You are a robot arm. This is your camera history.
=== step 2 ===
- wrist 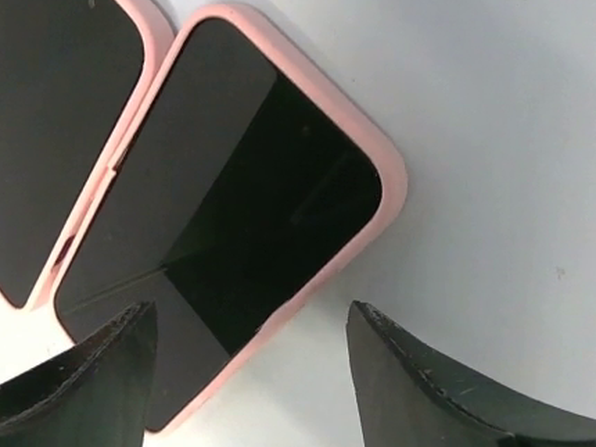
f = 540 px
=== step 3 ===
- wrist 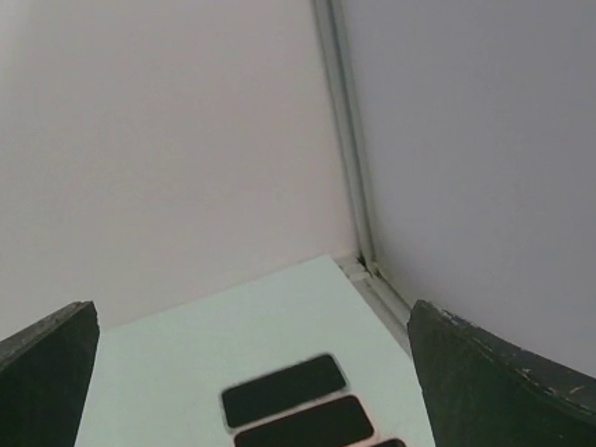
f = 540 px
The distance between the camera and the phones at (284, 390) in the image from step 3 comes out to 0.628 m.
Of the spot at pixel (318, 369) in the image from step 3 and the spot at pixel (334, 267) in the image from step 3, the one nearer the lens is the spot at pixel (318, 369) in the image from step 3.
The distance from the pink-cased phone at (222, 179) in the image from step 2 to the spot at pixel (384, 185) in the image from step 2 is 0.047 m.
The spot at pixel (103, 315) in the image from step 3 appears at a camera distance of 0.817 m.
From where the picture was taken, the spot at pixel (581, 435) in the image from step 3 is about 0.073 m away.
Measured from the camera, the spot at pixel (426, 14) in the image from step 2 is 0.125 m away.
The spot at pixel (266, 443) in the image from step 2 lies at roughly 0.186 m from the camera.
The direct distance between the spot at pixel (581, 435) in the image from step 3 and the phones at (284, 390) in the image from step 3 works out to 0.582 m.
